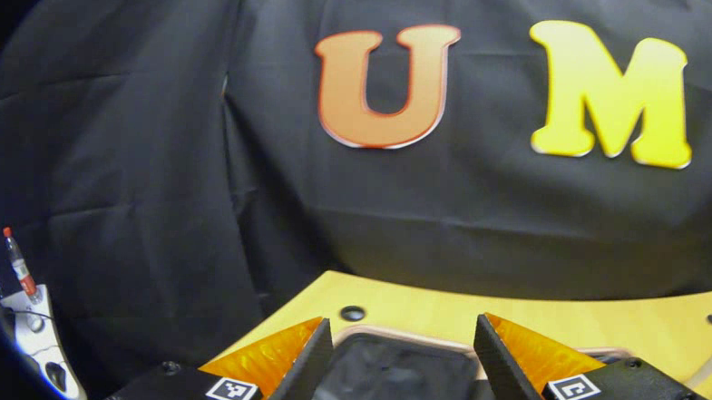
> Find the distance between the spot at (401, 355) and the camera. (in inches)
12.9in
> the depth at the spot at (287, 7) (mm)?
522mm
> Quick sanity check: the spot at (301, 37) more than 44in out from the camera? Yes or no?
no
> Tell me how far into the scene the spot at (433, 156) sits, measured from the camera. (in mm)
493mm
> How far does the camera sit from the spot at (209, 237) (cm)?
59.0cm
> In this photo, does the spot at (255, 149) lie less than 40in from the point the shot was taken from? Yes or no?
yes
